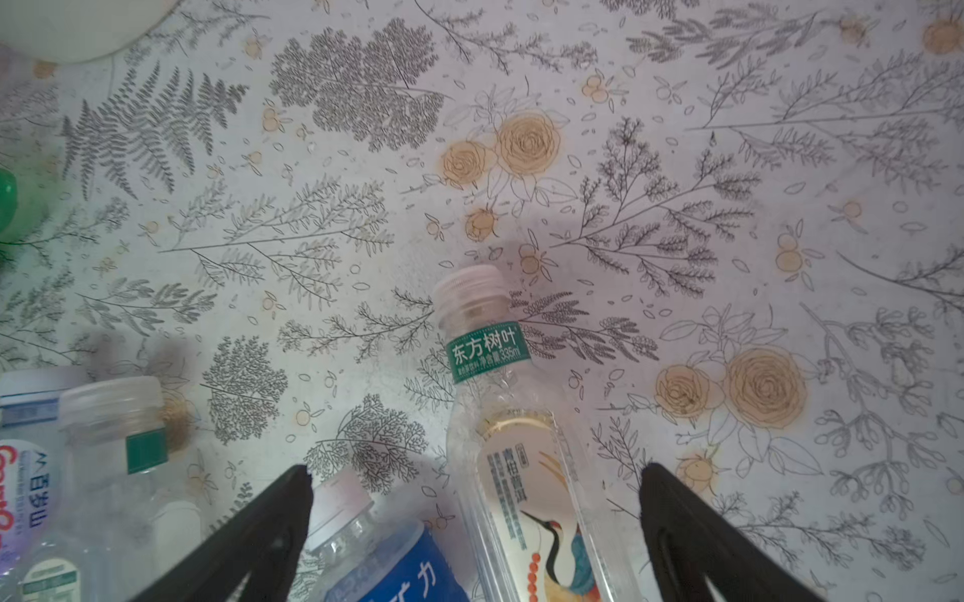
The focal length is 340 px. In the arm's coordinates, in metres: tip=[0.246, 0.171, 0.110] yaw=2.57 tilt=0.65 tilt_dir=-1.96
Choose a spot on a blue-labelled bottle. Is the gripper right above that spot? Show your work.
Blue-labelled bottle: at (385, 563)
Spot straight below the gripper: (488, 446)
Gap right in the picture: about -0.047 m
Gap up in the picture: about -0.049 m
Picture right, in the arm's axes = (cos(yaw), sin(yaw)) = (cos(2.57), sin(2.57)) = (-0.841, 0.541)
Picture up, in the arm's axes = (-sin(yaw), cos(yaw)) = (-0.541, -0.841)
Move = gap right * picture right + gap up * picture up = -0.047 * (-0.841, 0.541) + (-0.049) * (-0.541, -0.841) = (0.066, 0.016) m
Goal = tip + move = (0.246, 0.171) + (0.066, 0.016) = (0.312, 0.187) m
Distance to move = sqrt(0.066^2 + 0.016^2) = 0.068 m
Lined up (within 0.02 m)? 0.068 >= 0.02, so no
